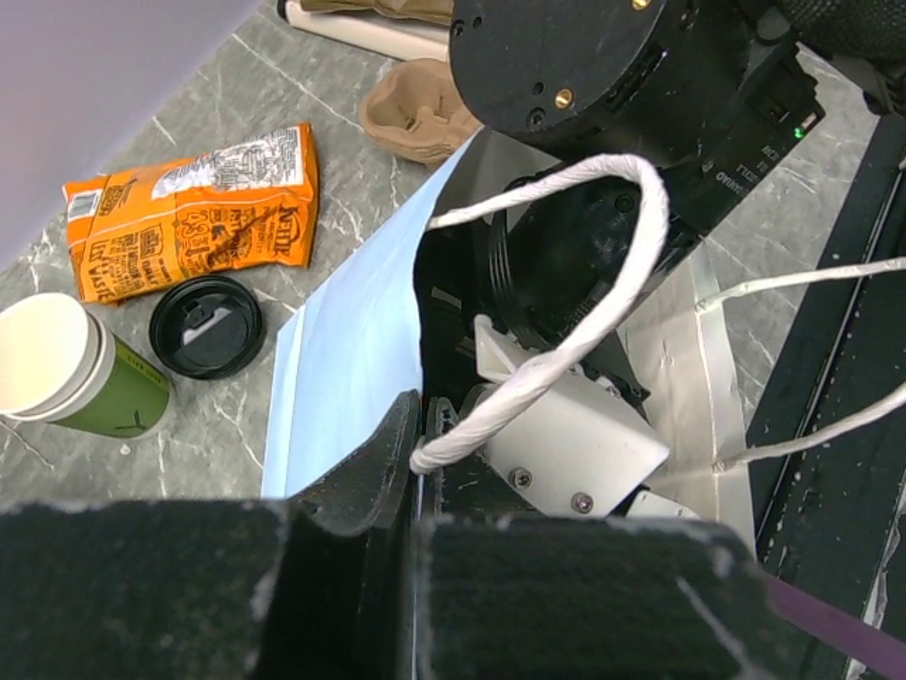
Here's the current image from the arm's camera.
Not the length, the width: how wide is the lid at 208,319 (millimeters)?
Around 94mm.

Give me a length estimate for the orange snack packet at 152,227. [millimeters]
Around 250mm.

